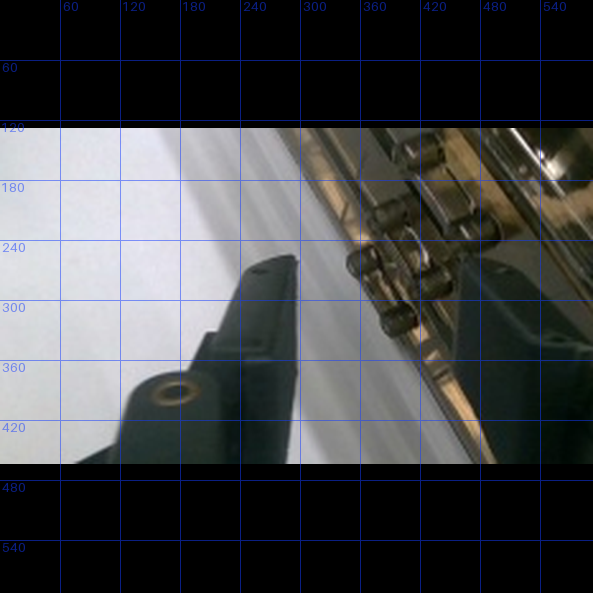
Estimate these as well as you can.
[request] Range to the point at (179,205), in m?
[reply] 0.225
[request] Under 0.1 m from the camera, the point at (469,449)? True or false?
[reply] false
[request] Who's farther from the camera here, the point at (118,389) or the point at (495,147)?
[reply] point at (118,389)
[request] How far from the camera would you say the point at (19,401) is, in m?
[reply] 0.194
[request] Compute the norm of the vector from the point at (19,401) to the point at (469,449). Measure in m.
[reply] 0.156
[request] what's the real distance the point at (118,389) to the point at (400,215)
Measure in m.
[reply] 0.113
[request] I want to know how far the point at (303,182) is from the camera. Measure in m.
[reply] 0.235
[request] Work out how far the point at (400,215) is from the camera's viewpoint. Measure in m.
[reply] 0.168
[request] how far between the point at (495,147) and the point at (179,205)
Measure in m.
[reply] 0.138
